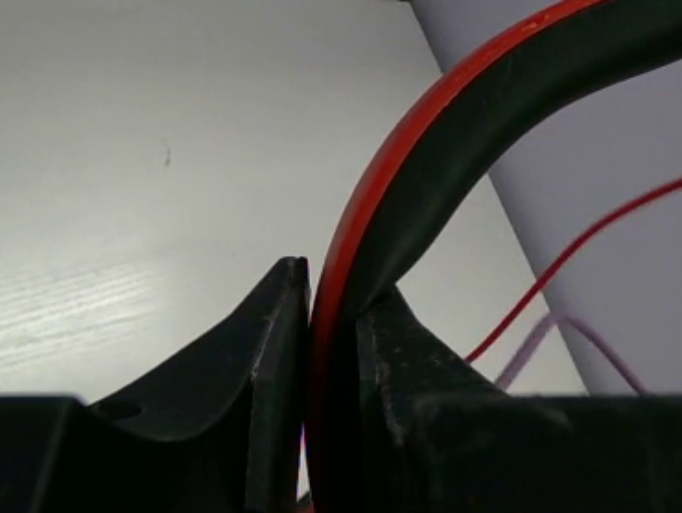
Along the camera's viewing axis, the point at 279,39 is 76.3 centimetres out.
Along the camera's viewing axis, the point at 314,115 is 75.6 centimetres out.
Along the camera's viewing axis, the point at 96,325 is 53.2 centimetres out.
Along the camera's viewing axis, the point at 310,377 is 11.6 centimetres out.
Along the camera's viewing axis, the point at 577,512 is 3.1 centimetres out.
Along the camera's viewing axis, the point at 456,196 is 12.0 centimetres out.
